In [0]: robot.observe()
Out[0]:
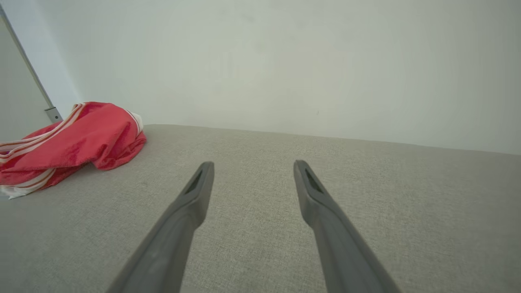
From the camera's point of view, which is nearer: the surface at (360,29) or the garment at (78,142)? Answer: The garment at (78,142).
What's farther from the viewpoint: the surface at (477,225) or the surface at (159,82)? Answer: The surface at (159,82).
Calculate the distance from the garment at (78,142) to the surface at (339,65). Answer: About 59.3 centimetres.
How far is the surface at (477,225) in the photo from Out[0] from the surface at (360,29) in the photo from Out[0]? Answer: About 45.7 centimetres.
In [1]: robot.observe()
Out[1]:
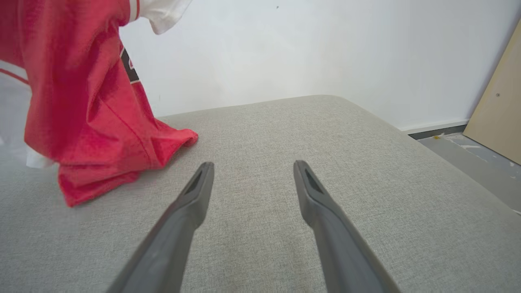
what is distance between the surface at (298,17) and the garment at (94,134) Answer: About 59.9 centimetres.
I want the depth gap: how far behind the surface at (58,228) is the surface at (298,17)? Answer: About 36.2 centimetres.
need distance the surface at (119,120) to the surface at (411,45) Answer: About 87.9 centimetres.
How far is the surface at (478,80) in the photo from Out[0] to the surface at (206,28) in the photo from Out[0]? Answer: About 70.3 centimetres.
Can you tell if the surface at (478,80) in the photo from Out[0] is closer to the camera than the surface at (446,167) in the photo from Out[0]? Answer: Nope.
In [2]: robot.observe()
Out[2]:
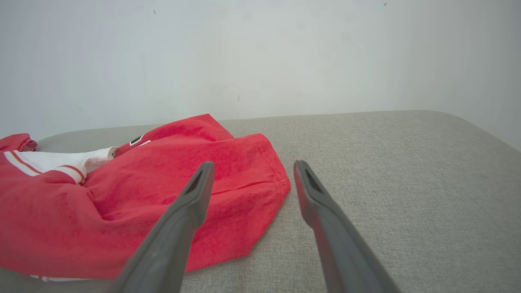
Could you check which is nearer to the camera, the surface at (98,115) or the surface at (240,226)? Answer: The surface at (240,226).
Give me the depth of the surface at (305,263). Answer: About 17.1 centimetres.
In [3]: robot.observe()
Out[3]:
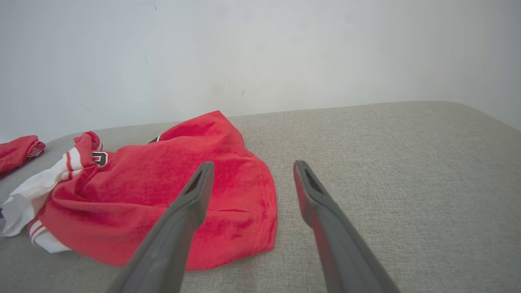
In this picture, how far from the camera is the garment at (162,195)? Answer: About 20.1 centimetres.
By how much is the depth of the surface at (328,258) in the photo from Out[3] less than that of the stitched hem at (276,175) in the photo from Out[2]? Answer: 16.6 centimetres.
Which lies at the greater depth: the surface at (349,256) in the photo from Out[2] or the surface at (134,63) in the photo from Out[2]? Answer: The surface at (134,63) in the photo from Out[2].
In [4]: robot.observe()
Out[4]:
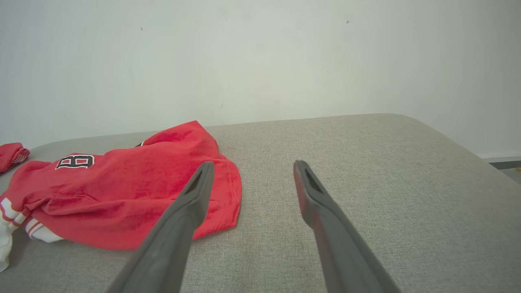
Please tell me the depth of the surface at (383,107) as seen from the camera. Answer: About 64.7 centimetres.
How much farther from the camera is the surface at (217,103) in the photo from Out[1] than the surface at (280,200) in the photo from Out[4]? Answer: 40.4 centimetres.
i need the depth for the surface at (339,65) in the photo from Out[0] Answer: About 51.2 centimetres.
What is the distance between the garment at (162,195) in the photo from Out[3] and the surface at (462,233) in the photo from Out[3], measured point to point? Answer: About 27.6 centimetres.
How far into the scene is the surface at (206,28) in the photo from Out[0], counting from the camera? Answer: About 58.6 centimetres.
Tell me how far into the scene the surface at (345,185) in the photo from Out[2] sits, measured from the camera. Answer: About 23.5 centimetres.
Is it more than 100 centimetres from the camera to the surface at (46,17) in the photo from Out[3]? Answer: Nope.
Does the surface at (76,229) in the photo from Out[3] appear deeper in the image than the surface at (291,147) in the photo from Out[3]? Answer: Nope.
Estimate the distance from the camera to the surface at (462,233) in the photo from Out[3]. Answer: About 16.6 centimetres.
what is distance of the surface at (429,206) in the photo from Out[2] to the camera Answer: About 20.4 centimetres.
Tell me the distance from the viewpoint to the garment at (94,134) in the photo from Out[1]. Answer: About 21.2 centimetres.
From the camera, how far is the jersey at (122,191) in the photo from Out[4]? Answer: About 23.6 centimetres.
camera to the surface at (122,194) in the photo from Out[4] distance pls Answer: About 23.5 centimetres.
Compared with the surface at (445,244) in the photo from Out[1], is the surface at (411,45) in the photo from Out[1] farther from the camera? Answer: Yep.
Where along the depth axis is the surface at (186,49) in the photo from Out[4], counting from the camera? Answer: About 58.5 centimetres.
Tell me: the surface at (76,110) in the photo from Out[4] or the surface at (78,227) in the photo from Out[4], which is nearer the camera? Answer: The surface at (78,227) in the photo from Out[4].
